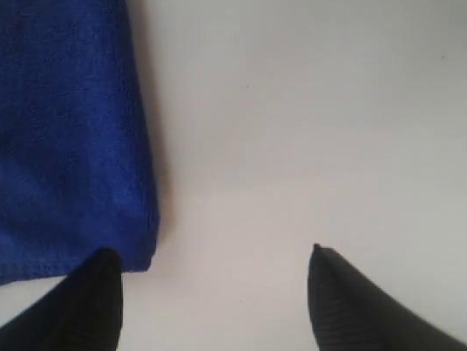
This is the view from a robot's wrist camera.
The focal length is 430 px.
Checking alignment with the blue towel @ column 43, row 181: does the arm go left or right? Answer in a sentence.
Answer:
From the hand's current position, the blue towel is to the left.
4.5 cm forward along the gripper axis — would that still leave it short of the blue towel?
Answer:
Yes.
